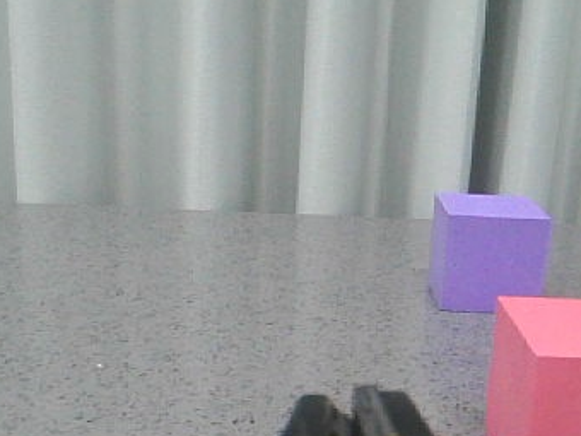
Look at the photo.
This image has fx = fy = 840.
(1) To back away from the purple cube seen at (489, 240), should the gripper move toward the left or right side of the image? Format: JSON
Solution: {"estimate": "left"}
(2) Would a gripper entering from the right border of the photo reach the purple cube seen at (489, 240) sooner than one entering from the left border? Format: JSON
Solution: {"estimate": "yes"}
